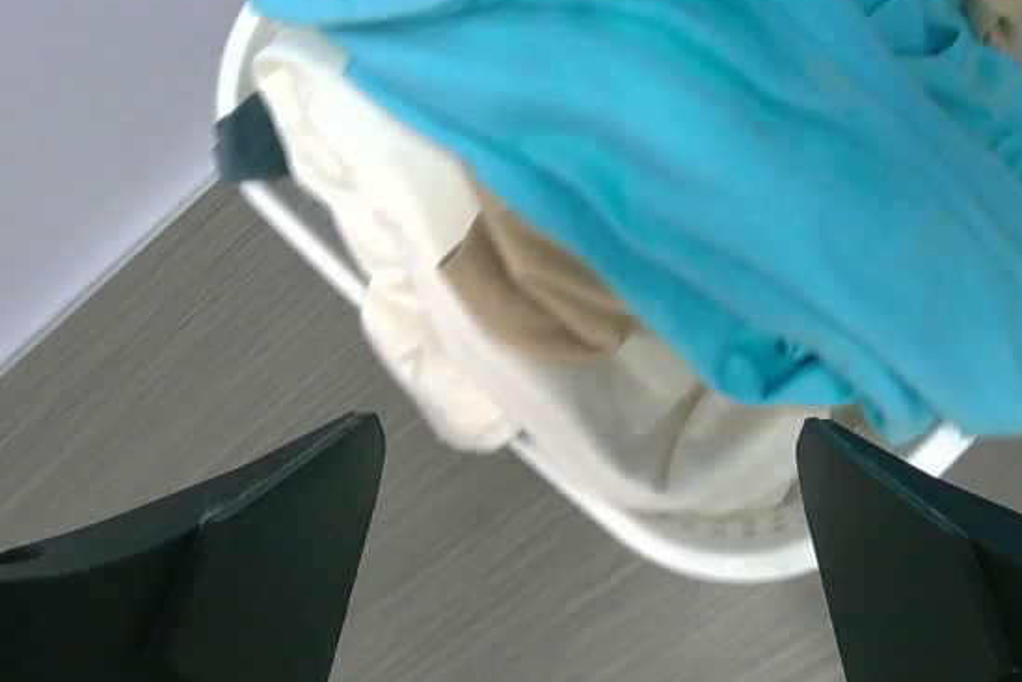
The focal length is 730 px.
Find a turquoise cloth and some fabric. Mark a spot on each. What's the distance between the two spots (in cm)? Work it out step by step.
Turquoise cloth: pixel (758, 120), depth ≈ 17.7 cm
Fabric: pixel (531, 293), depth ≈ 23.6 cm
Offset in the image plane ≈ 7.2 cm
Depth offset = 23.6 - 17.7 = 5.9 cm
Distance = sqrt(offset in the image plane^2 + depth offset^2) = sqrt(7.2^2 + 5.9^2) = 9.3 cm
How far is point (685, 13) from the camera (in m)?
0.176
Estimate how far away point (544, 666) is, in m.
0.365
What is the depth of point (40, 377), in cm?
46.9
